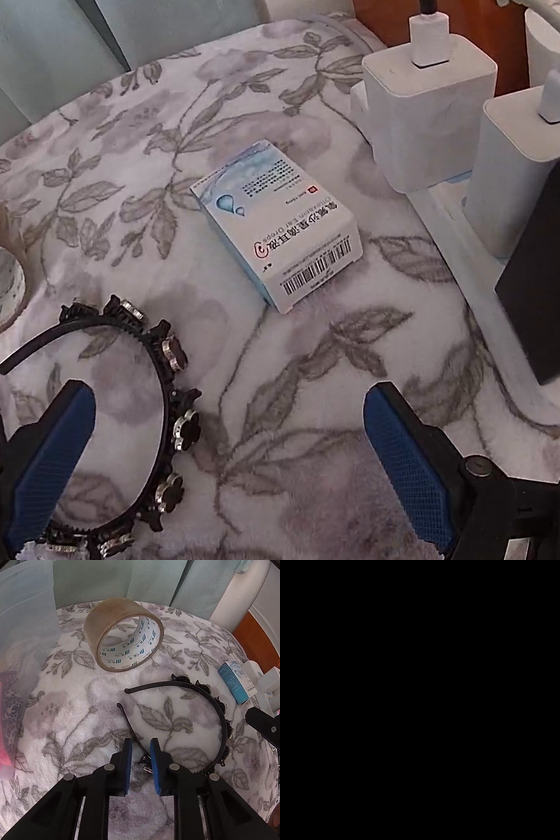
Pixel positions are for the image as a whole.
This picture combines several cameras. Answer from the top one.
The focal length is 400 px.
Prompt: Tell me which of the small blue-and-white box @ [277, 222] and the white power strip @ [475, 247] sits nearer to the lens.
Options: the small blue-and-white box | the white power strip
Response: the white power strip

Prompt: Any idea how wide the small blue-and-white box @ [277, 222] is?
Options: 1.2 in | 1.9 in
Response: 1.9 in

